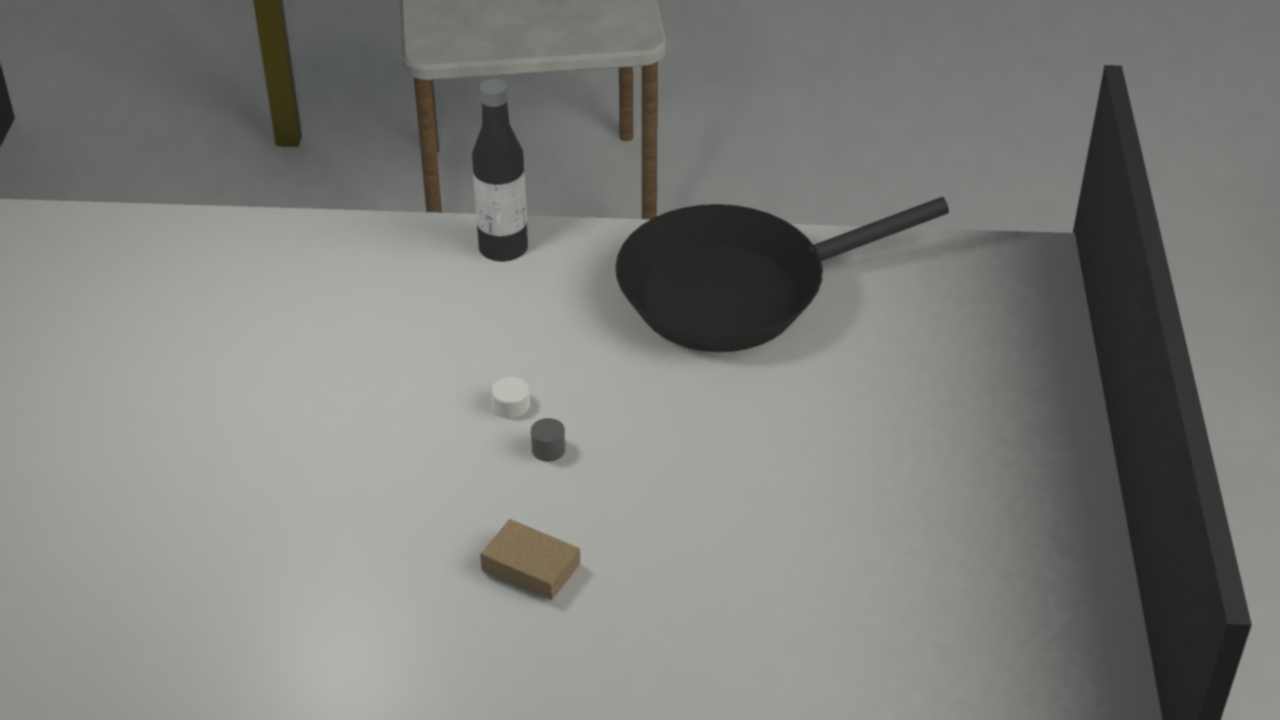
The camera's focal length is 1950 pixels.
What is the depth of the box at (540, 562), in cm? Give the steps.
True span ≈ 8.9 cm
Edge pixels: (491, 541), (570, 576)
Span in the image = √((570 − 491)² + (576 − 541)²) = 86 px
Depth = focal length × true span / span in the image = 1950 × 8.9 / 86 = 201.8 cm
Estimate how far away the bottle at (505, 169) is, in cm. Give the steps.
True span ≈ 5.8 cm
Edge pixels: (473, 171), (523, 169)
Span in the image = √((523 − 473)² + (171 − 169)²) = 50 px
Depth = focal length × true span / span in the image = 1950 × 5.8 / 50 = 226.2 cm
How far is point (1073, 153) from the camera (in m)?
3.790
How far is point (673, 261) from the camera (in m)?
2.327
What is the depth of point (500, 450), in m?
2.098
